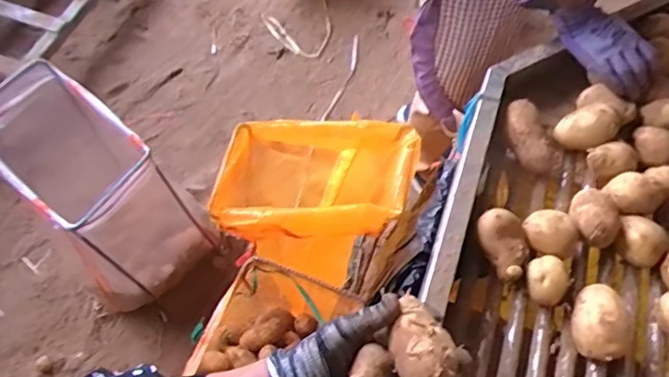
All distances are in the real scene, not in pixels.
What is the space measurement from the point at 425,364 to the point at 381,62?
4.523 ft

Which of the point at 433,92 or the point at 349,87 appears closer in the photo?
the point at 433,92

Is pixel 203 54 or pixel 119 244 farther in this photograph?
pixel 203 54

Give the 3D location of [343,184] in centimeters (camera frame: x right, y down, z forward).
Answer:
(1.9, -0.8, 106.5)

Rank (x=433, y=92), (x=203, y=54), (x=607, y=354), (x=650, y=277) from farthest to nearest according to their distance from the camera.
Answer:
(x=203, y=54) > (x=433, y=92) > (x=650, y=277) > (x=607, y=354)

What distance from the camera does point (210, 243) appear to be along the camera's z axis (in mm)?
1198

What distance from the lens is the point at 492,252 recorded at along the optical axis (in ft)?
1.968

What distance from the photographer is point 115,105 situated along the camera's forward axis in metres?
1.560

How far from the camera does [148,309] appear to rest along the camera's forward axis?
49.27 inches

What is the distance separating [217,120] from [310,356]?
122.6 centimetres

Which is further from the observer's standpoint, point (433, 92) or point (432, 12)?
point (433, 92)

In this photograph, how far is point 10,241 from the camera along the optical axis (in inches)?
49.64

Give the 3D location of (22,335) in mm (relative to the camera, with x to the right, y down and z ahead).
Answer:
(-710, 334, 1194)

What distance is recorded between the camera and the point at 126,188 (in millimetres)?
824

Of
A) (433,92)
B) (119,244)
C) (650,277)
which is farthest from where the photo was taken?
(119,244)

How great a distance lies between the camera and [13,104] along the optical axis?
82.1cm

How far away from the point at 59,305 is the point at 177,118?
60.0 centimetres

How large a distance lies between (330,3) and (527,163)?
50.38 inches

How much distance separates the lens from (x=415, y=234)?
79.7 centimetres

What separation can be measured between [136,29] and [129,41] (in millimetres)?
46

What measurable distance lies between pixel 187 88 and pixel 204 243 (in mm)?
602

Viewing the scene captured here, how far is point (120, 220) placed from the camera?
1.179 m

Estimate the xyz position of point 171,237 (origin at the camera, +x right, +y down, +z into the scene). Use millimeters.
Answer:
(-355, 106, 1144)
